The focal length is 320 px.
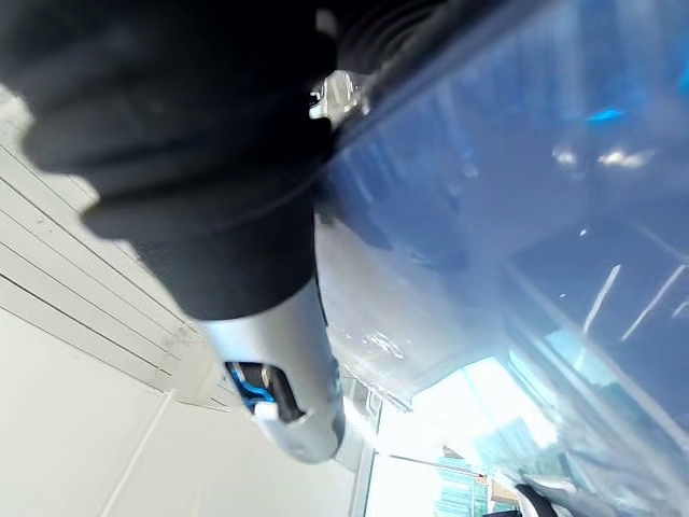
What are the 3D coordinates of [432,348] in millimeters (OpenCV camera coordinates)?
(31, 24, 103)

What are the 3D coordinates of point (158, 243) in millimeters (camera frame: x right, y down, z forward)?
(-33, -5, 62)

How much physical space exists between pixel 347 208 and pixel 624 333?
60 mm

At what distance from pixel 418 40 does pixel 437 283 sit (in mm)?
52

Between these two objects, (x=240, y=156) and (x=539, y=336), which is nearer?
(x=240, y=156)

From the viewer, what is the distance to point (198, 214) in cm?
6.1

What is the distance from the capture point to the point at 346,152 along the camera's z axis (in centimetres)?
6.3

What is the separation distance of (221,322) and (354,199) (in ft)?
0.132

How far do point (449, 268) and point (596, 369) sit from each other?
38 mm

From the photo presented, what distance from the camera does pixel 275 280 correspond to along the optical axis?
75mm

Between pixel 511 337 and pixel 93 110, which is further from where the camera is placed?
pixel 511 337

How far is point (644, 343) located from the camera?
0.201 ft

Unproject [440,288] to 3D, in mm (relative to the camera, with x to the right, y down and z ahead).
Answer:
(27, 4, 84)

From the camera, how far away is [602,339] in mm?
66

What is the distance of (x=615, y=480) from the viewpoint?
0.097 metres

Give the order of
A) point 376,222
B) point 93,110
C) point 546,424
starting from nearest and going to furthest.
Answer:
point 93,110
point 376,222
point 546,424

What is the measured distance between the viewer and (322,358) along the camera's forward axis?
0.090 meters

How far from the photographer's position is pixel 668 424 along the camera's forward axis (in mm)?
71

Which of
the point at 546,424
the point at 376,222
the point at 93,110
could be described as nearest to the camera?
the point at 93,110

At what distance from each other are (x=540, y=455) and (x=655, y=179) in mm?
103

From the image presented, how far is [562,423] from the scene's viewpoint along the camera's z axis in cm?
9.7

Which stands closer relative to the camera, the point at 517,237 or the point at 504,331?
the point at 517,237

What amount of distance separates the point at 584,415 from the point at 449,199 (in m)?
0.079
